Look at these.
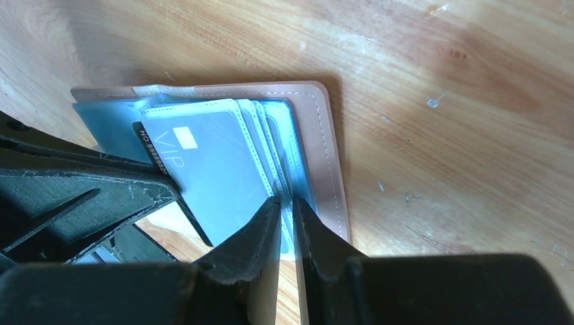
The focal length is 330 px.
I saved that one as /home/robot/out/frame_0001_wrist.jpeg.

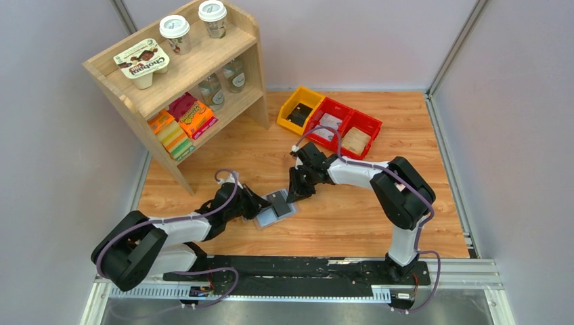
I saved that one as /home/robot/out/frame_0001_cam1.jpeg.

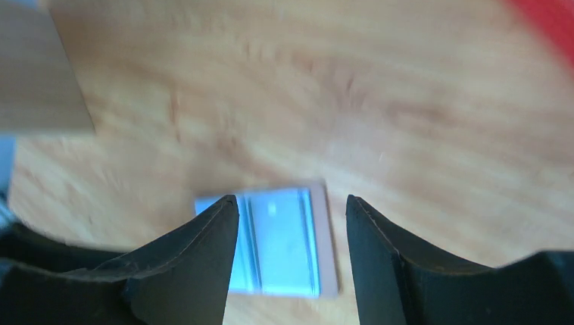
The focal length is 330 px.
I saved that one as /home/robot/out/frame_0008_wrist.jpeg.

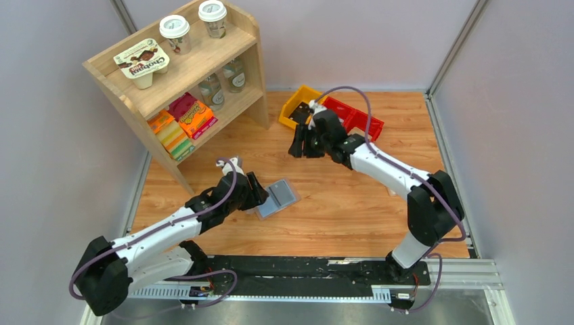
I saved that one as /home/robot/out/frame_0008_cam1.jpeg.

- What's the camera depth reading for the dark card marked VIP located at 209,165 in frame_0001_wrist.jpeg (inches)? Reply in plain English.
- Around 5.9 inches.
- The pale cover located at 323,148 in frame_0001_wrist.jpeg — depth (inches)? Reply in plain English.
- About 4.9 inches.
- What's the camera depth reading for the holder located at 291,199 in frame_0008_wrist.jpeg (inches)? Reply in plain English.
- It's 11.6 inches away.
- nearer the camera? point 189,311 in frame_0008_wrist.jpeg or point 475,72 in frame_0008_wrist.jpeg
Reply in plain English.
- Point 189,311 in frame_0008_wrist.jpeg is closest.
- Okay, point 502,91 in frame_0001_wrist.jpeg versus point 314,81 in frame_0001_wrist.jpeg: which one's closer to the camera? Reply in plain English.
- Point 502,91 in frame_0001_wrist.jpeg, I think.
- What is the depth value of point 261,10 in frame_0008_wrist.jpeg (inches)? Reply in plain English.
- Estimated at 12.2 inches.
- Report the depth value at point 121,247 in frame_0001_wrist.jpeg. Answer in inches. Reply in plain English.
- About 14.5 inches.
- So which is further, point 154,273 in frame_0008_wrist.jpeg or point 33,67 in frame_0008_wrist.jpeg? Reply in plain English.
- Point 33,67 in frame_0008_wrist.jpeg sits farther back.
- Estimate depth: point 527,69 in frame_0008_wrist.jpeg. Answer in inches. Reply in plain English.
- 8.5 inches from the camera.
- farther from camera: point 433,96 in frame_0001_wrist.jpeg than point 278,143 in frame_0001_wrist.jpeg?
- nope
